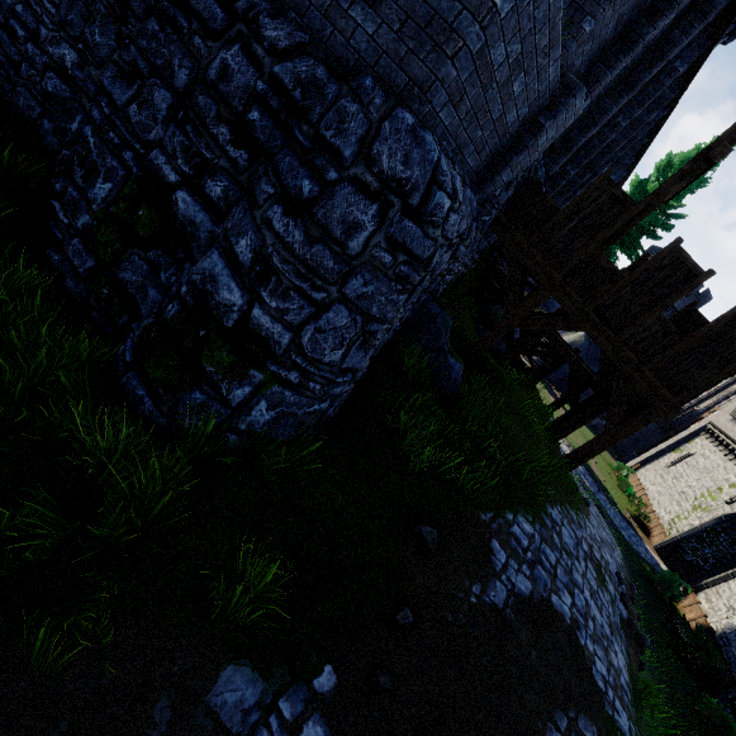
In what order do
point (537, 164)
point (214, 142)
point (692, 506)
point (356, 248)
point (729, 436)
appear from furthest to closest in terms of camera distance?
point (729, 436) > point (692, 506) > point (537, 164) > point (214, 142) > point (356, 248)

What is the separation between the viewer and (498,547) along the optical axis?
19.9ft

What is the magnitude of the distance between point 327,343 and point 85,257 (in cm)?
370

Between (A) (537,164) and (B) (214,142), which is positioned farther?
(A) (537,164)

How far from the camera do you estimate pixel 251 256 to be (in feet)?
14.4

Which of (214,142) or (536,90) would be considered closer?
(214,142)

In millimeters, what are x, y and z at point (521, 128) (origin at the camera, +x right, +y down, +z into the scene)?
(2523, -3938, 6780)

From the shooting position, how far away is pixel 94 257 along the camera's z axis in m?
5.58

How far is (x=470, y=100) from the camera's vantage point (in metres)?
4.99

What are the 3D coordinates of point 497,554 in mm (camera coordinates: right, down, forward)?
(1934, 2795, 5991)

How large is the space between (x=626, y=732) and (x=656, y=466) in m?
37.6

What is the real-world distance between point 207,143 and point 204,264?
161 cm

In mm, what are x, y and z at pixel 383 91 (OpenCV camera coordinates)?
(162, -2967, 4446)

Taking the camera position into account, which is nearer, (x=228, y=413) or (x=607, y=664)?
(x=228, y=413)

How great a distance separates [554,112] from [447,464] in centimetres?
604

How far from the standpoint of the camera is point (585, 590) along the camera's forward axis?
6.91 m

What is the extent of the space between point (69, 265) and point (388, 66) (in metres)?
4.89

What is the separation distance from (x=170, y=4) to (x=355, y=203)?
12.2ft

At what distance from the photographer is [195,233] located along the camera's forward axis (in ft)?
16.4

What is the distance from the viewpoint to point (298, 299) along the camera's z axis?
4.40 metres

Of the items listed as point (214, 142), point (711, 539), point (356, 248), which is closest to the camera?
point (356, 248)

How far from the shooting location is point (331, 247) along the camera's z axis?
14.1 feet

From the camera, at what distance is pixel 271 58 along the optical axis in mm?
4716
